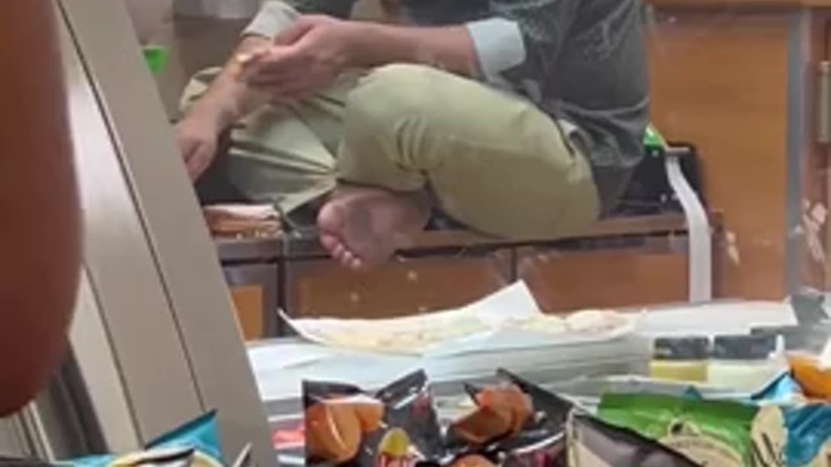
The physical width of the white shirt cuff seen at (497,46) comes out to 0.07 m.
Of the white shirt cuff seen at (497,46) and the plastic wrapper seen at (702,427), the one nearer the lens is the plastic wrapper.
Lengthwise, the plastic container lid seen at (744,346) comes in at around 0.07 m.
The vector from the khaki pants seen at (421,151) to the white paper wrapper seen at (471,329) has a length of 0.30 m.
